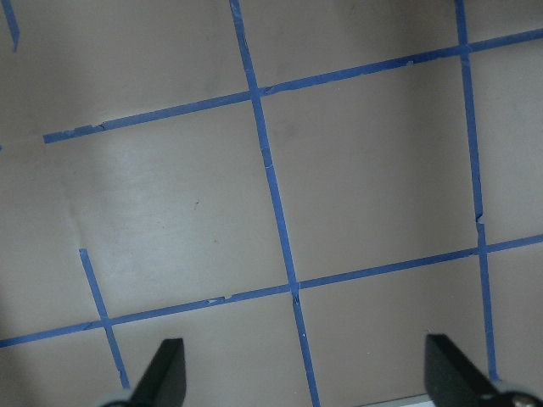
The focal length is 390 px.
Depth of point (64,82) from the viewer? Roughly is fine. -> about 0.44 m
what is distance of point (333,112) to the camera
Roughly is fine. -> about 0.45 m
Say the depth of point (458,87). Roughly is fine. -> about 0.44 m
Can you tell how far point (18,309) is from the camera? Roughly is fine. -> about 0.50 m
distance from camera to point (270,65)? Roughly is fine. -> about 0.44 m
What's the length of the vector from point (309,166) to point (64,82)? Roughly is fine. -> about 0.29 m
